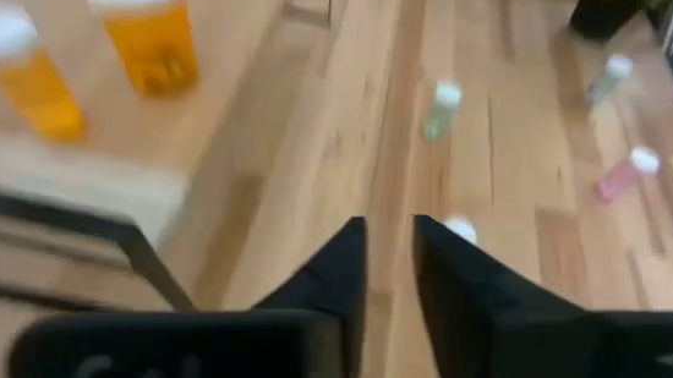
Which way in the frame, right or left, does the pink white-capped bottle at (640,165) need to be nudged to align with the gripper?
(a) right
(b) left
b
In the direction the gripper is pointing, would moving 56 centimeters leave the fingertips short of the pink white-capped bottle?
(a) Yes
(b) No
b
